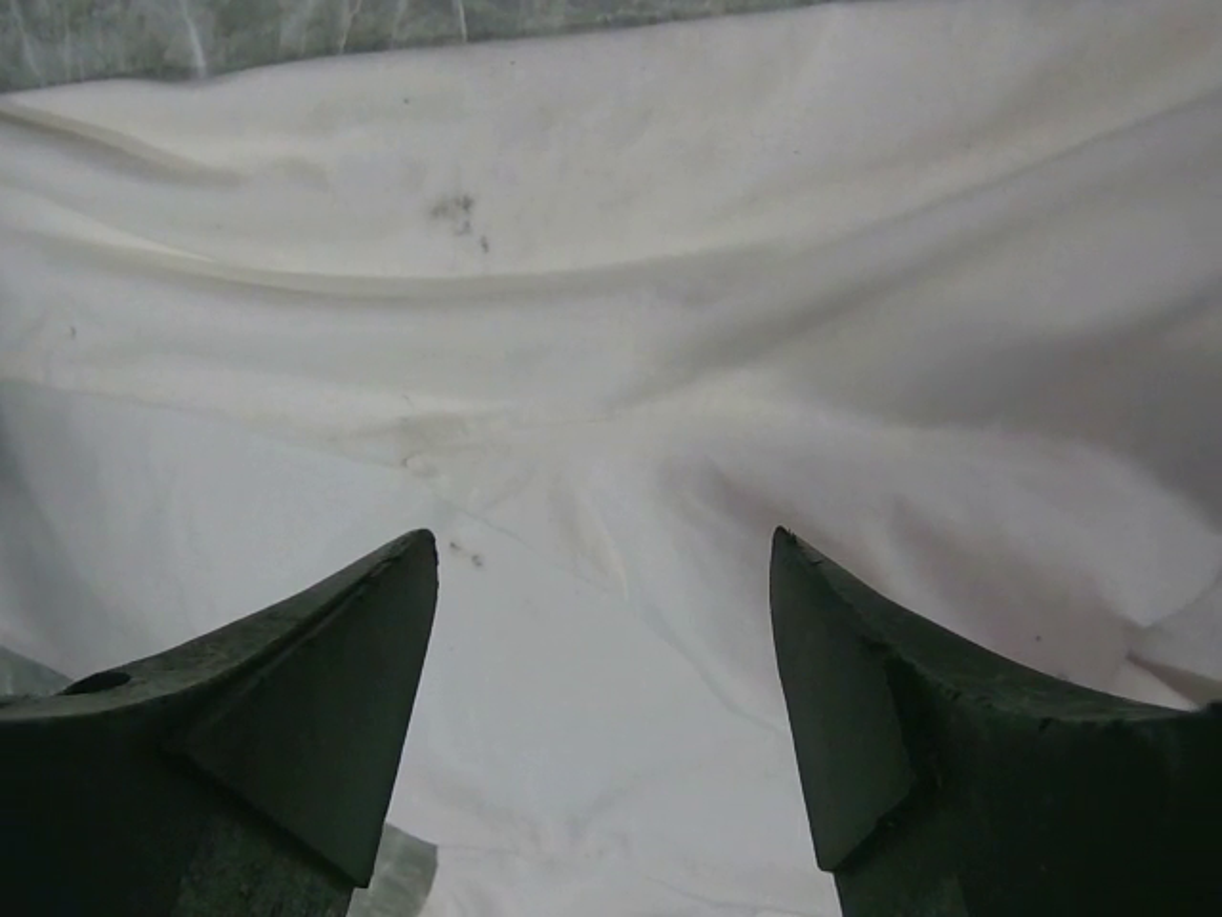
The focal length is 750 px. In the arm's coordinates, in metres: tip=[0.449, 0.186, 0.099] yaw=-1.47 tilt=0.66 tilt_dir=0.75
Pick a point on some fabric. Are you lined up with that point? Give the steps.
Fabric: at (600, 306)
Where the gripper would land if lowered straight down: (729, 429)
Error right in the picture ≈ -0.040 m
Error up in the picture ≈ 0.033 m
Picture right, in the arm's axes = (cos(yaw), sin(yaw)) = (cos(-1.47), sin(-1.47)) = (0.101, -0.995)
Picture up, in the arm's axes = (-sin(yaw), cos(yaw)) = (0.995, 0.101)
Move = error right × picture right + error up × picture up = -0.040 × (0.101, -0.995) + 0.033 × (0.995, 0.101) = (0.029, 0.043) m
New position = tip + move = (0.449, 0.186) + (0.029, 0.043) = (0.478, 0.229) m
Distance to move = √(0.029² + 0.043²) = 0.052 m
Lined up (within 0.02 m)? 0.052 ≥ 0.02, so no
